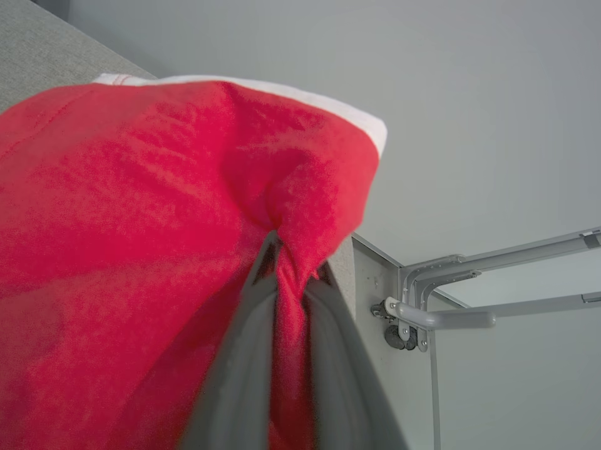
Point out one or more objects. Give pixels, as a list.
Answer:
- garment [82,219]

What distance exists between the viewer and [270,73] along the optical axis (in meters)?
0.472

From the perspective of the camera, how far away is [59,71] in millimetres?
193

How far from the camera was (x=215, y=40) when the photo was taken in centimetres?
44.6

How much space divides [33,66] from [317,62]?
0.357 m

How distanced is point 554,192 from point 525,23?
0.317 m

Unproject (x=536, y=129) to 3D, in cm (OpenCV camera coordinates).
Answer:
(34.2, -13.9, 44.0)

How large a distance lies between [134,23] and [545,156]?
2.146ft

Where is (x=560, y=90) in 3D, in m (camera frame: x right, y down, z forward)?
(0.337, -0.174, 0.389)

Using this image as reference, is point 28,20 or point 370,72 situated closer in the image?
point 28,20

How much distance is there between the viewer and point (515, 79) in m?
0.391

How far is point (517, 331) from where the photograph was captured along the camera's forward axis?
65.4cm

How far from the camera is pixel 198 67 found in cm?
48.3

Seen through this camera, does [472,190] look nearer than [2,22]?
No

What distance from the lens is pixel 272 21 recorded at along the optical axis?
0.415 m

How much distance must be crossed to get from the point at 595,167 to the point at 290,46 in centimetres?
50.5

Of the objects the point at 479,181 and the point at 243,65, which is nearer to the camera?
the point at 243,65

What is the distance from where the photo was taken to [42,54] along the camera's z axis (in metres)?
0.190
